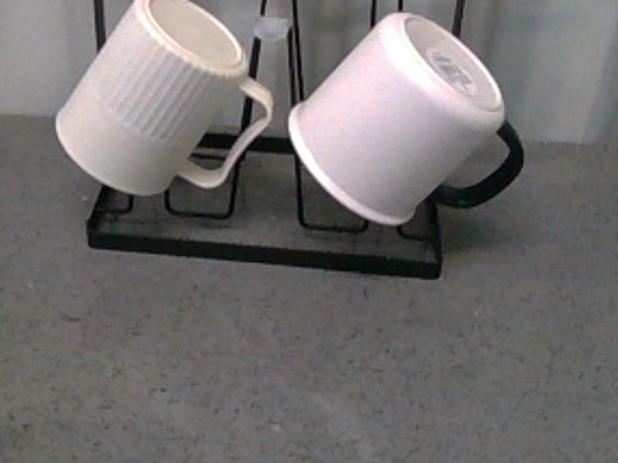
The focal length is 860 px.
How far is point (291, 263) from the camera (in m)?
0.542
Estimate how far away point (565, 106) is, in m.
0.674
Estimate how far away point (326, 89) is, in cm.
48.7
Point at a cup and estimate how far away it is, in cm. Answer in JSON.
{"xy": [166, 72], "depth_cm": 47.0}
